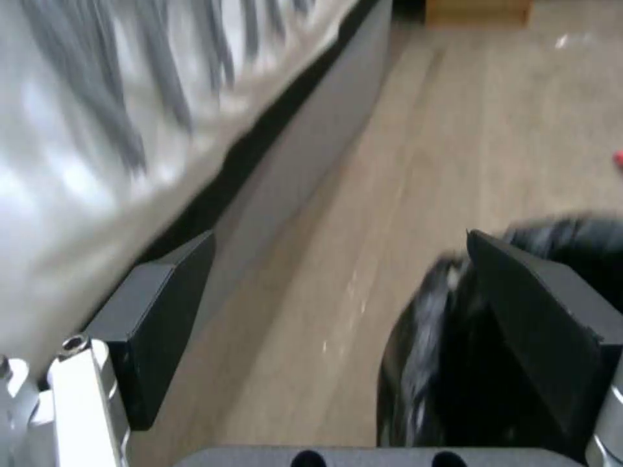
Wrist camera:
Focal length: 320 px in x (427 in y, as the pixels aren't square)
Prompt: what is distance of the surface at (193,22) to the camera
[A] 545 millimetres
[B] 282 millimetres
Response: B

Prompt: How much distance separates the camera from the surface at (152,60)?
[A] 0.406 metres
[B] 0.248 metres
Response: B

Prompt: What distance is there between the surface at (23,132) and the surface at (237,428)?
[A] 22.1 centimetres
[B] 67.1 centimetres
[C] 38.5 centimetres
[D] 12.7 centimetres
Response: C

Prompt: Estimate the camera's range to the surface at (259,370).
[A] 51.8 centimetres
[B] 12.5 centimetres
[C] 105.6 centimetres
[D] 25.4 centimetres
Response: A

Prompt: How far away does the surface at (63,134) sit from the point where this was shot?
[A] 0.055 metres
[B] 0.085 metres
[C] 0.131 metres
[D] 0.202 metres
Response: D

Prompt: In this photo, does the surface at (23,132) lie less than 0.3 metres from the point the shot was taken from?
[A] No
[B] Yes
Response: B

